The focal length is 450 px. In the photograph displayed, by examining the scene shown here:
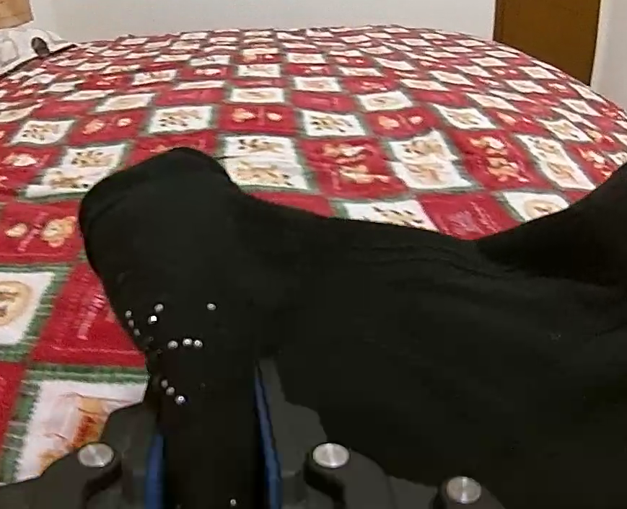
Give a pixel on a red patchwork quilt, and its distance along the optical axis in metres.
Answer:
(370, 126), 0.561 metres

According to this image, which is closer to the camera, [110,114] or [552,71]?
[110,114]

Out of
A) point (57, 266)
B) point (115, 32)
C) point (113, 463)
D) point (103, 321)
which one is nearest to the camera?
point (113, 463)

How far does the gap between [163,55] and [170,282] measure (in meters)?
0.996

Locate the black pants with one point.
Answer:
[441,336]

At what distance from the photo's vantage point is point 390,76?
0.793 meters

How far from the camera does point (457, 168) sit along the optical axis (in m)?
0.461

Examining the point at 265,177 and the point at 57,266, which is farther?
the point at 265,177

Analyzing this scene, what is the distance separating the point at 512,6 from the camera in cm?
216.5

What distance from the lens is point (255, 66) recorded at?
785 mm

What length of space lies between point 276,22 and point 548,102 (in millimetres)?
1716

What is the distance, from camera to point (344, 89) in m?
0.689

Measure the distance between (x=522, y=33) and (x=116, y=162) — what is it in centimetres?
270.3

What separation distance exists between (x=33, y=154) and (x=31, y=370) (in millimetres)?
354

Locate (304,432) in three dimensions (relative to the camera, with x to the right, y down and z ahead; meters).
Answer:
(-0.001, 0.033, 0.078)

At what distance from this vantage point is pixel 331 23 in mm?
2115

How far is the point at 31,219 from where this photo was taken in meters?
0.321

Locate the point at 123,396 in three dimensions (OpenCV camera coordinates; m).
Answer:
(-0.093, 0.073, 0.200)

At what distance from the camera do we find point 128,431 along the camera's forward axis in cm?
7.4
